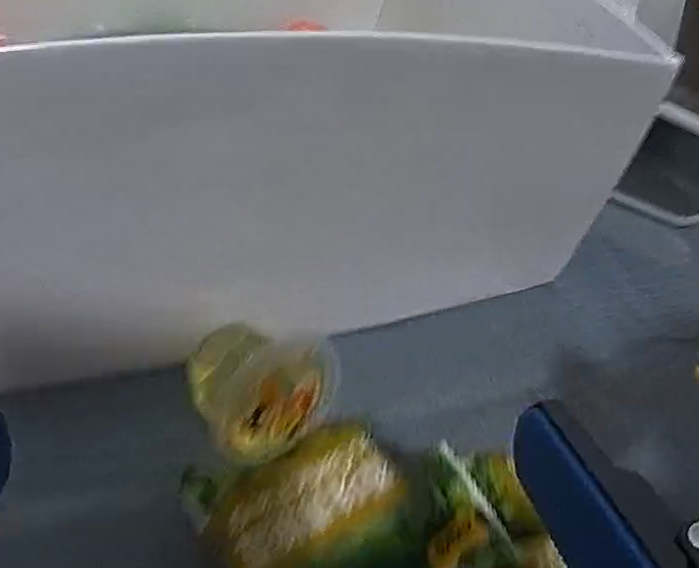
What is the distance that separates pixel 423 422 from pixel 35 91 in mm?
163

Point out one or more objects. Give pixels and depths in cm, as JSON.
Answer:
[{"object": "jelly cup", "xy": [269, 396], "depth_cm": 16.9}, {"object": "white box", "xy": [179, 177], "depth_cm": 13.4}]

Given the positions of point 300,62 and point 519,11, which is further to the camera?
point 519,11

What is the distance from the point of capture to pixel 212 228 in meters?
0.151

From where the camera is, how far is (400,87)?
0.142m

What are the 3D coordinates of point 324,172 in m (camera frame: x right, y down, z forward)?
(-0.006, -0.028, 0.153)

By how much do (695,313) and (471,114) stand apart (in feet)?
0.699

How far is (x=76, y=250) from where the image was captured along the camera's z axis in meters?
0.137

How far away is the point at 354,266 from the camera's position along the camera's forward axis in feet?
0.630

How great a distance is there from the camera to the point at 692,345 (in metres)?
0.276

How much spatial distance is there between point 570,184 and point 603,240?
11.5cm

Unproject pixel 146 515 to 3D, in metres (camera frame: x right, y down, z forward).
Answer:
(-0.057, 0.068, 0.162)

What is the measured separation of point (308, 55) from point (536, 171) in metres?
0.103

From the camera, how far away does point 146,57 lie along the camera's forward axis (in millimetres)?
107

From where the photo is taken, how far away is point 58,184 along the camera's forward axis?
120 mm

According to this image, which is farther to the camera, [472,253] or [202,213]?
[472,253]

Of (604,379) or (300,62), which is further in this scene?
(604,379)

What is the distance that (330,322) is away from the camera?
0.698ft
